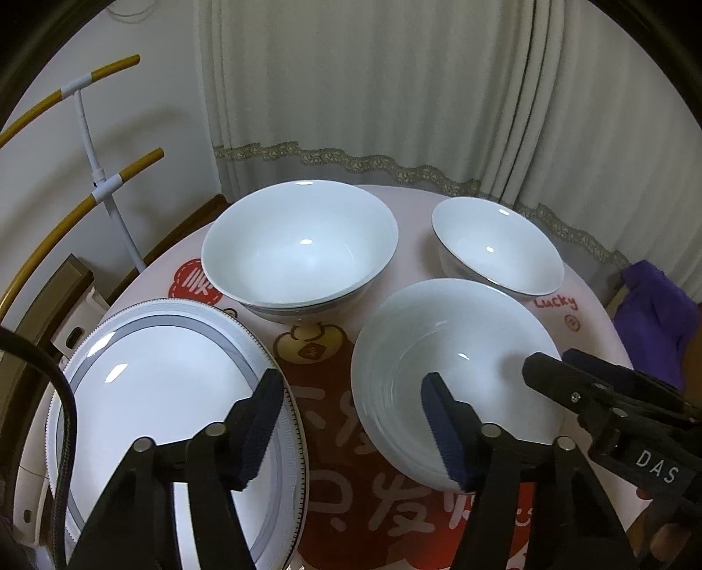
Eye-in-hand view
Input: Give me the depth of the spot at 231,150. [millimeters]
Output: Approximately 1219 millimeters
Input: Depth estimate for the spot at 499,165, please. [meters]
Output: Approximately 0.831 meters
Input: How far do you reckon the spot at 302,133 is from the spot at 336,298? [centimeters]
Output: Approximately 120.7 centimeters
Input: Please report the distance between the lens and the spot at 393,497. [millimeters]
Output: Approximately 156 millimeters
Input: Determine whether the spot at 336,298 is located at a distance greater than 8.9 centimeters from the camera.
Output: Yes
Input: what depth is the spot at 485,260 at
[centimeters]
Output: Approximately 27.3 centimeters
